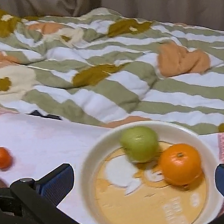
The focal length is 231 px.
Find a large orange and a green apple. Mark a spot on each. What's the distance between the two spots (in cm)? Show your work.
Large orange: pixel (180, 159), depth ≈ 29.1 cm
Green apple: pixel (139, 144), depth ≈ 31.6 cm
Offset across the image ≈ 5.6 cm
Depth offset = 31.6 - 29.1 = 2.5 cm
Distance = sqrt(offset across the image^2 + depth offset^2) = sqrt(5.6^2 + 2.5^2) = 6.1 cm
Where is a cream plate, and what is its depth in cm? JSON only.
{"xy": [90, 162], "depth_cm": 32.0}
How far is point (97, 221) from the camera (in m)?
0.25
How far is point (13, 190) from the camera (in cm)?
7.9
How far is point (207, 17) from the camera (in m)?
1.28
